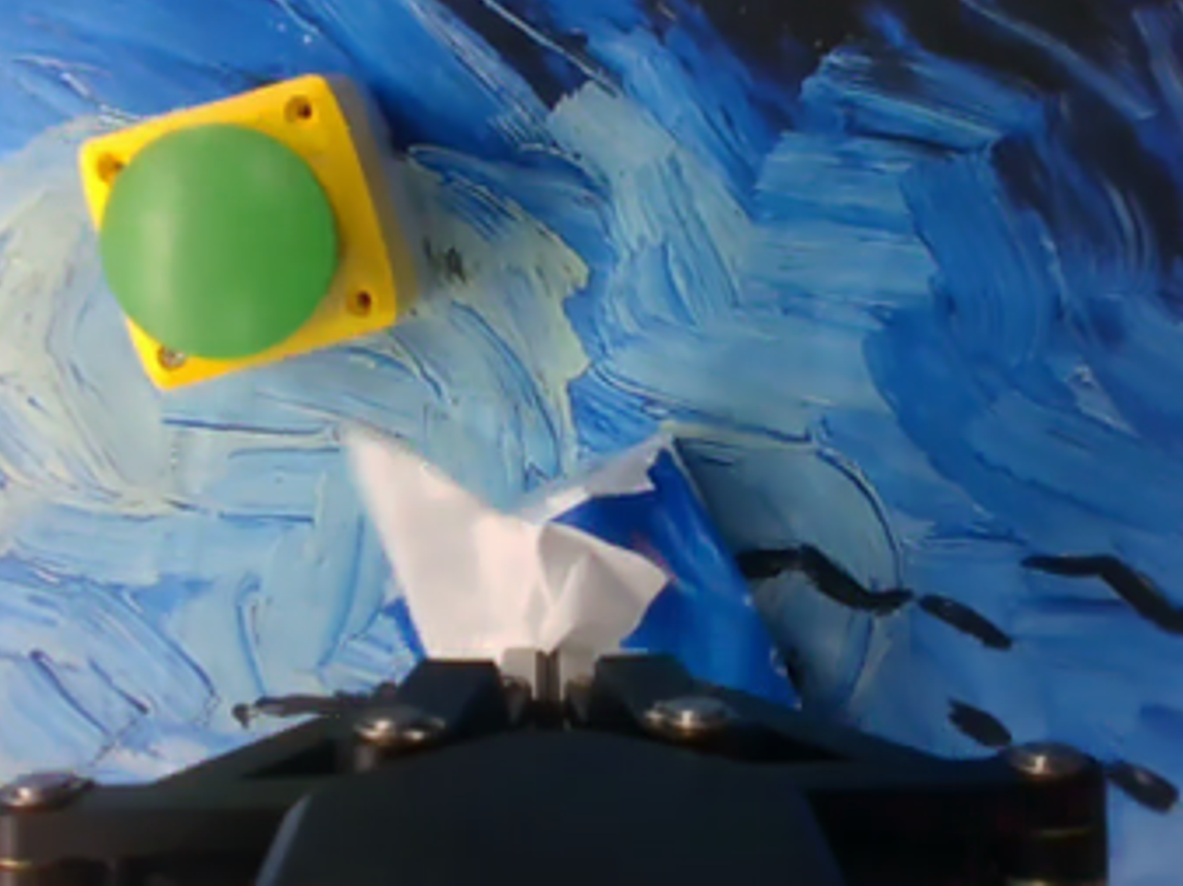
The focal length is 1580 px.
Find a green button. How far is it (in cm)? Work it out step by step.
Pixel: (218, 236)
Edges: (133, 156), (302, 325)
Size in the image = √((302 - 133)² + (325 - 156)²) = 239 px
Real size ≈ 5.8 cm
Depth = focal length × real size / size in the image = 1580 × 5.8 / 239 = 38.3 cm
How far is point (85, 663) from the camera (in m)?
0.488
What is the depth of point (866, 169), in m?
0.463
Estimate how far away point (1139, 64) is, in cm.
45.6
